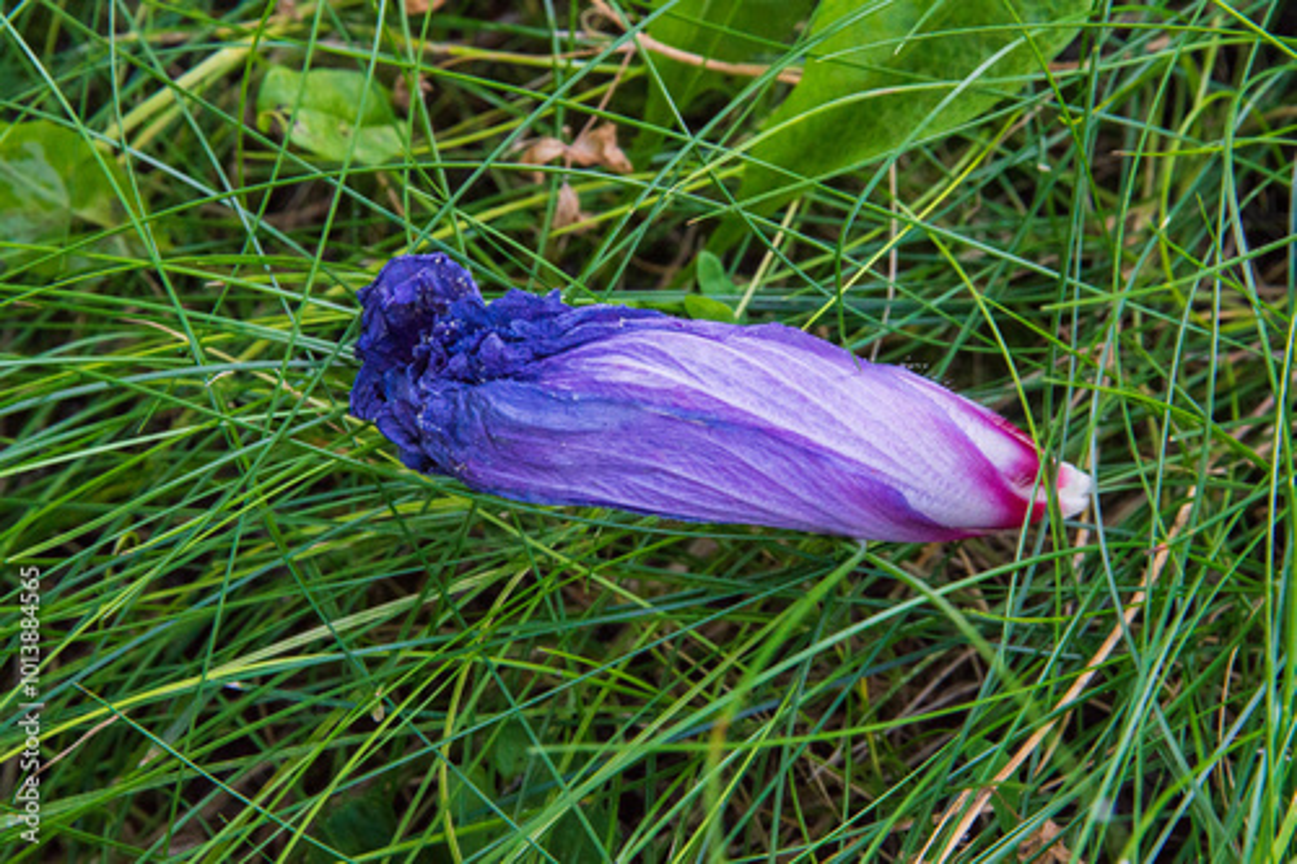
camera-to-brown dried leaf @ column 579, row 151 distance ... 0.16 metres
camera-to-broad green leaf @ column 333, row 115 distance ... 0.16 metres
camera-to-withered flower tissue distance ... 0.12 metres
